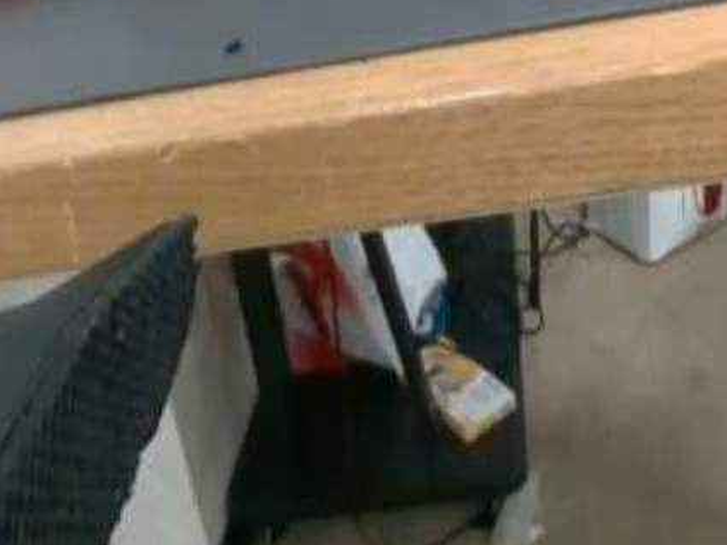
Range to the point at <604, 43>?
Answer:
Around 0.190 m.
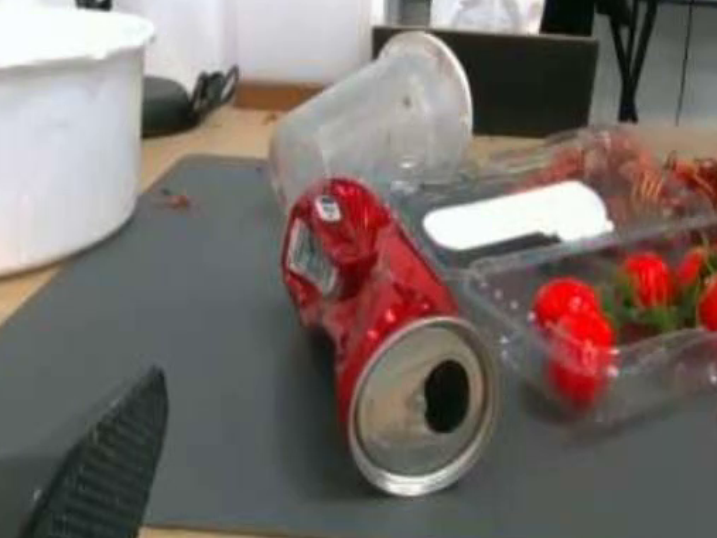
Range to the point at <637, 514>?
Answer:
Around 0.233 m.
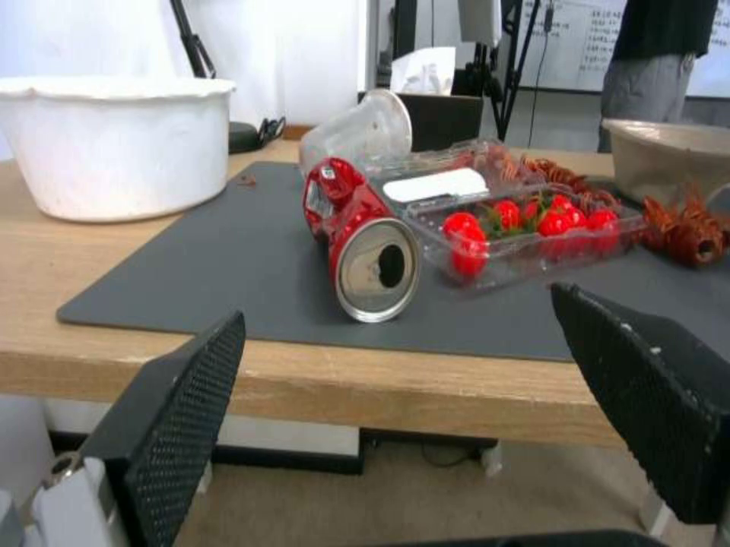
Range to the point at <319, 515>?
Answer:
Around 1.029 m.
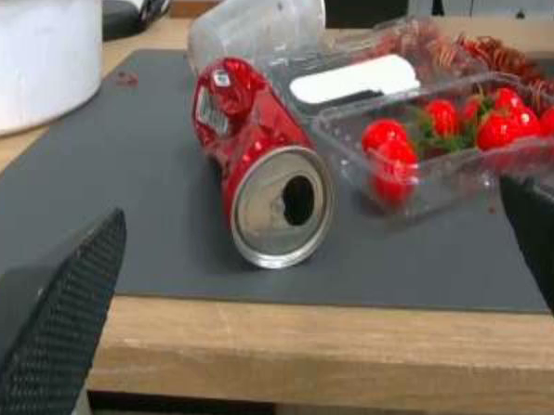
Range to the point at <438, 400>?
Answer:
Around 0.198 m.
